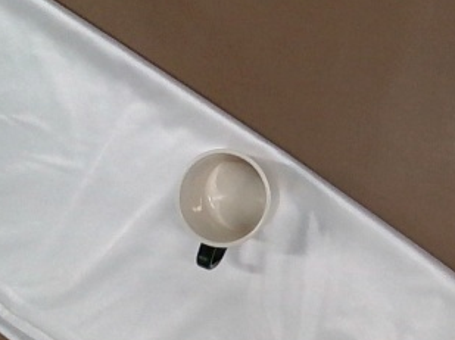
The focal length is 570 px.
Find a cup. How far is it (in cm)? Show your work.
Location: (223, 189)
Edges: (188, 227), (260, 168)
Size in pixels = sqrt((260 - 188)^2 + (227 - 168)^2) = 93 px
Physical size: about 10.2 cm
Depth = focal length * physical size / size in pixels = 570 * 10.2 / 93 = 62.5 cm
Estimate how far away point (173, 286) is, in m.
0.644
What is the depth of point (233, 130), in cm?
63.4
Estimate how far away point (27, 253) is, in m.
0.664
